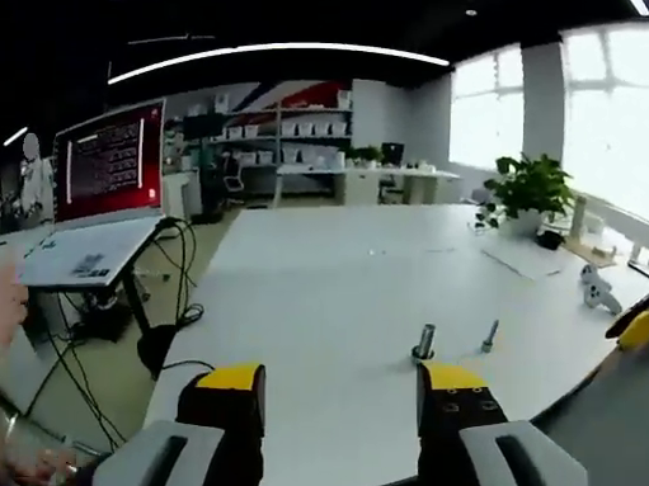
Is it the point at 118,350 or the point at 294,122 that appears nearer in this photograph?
the point at 118,350

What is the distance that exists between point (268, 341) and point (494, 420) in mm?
408

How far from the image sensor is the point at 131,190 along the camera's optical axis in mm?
461

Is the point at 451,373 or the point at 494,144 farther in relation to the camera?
the point at 494,144

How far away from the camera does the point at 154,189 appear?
471 millimetres

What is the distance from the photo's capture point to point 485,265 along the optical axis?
0.670 meters

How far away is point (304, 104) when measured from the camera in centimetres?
530.3

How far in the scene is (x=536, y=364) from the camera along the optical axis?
308 millimetres

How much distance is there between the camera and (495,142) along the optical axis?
292.4cm

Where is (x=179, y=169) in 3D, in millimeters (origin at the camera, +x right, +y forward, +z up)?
(-2467, 3977, 1251)

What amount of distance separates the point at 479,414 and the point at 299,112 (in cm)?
604.1

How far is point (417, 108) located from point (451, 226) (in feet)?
17.326

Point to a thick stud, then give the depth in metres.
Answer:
[424, 343], 0.347 metres

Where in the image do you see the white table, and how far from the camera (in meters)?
(320, 282), 0.610 meters

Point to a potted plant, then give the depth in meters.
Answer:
[530, 187], 0.811 meters

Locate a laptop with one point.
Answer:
(104, 193)

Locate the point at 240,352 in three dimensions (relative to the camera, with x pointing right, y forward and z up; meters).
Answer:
(-0.137, 0.396, -0.176)

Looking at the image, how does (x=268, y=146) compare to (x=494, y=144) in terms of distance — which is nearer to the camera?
(x=494, y=144)

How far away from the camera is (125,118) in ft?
1.429

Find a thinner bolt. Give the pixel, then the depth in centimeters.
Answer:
[487, 345], 36.7 centimeters

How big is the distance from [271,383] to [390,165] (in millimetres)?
4045

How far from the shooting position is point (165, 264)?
99.04 inches
